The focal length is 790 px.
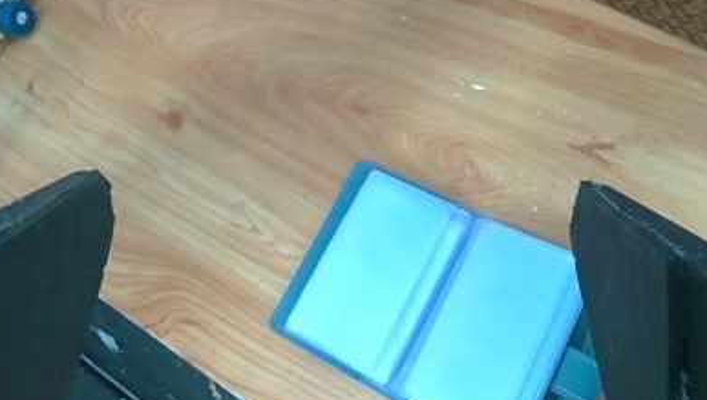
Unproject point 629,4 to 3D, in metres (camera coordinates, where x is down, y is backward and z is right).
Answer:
(-0.105, -0.411, 0.149)

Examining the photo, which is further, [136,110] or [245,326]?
[136,110]

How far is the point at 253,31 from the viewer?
0.510 m

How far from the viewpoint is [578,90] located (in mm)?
422

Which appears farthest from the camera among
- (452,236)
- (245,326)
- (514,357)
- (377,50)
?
(377,50)

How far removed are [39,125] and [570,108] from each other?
359mm

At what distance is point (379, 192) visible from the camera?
0.427 metres

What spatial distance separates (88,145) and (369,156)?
0.655ft

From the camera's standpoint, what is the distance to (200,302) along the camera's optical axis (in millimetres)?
458

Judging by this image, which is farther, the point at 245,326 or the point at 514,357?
the point at 245,326

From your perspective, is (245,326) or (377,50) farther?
(377,50)

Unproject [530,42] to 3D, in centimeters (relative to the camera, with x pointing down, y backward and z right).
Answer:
(-9.0, -44.0, 10.2)

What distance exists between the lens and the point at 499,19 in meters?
0.452

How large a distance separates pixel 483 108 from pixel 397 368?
0.148 metres

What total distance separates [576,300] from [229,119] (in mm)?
240

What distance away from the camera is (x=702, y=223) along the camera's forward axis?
37.9 centimetres

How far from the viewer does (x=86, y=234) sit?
0.457ft

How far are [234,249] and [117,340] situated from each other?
0.286ft

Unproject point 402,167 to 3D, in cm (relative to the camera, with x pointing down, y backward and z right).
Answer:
(-1.9, -44.3, 2.8)

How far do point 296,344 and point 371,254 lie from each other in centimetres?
6.1

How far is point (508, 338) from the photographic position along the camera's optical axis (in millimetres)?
375

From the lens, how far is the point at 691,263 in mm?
97

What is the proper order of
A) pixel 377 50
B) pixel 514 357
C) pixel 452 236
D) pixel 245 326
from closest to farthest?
pixel 514 357 < pixel 452 236 < pixel 245 326 < pixel 377 50
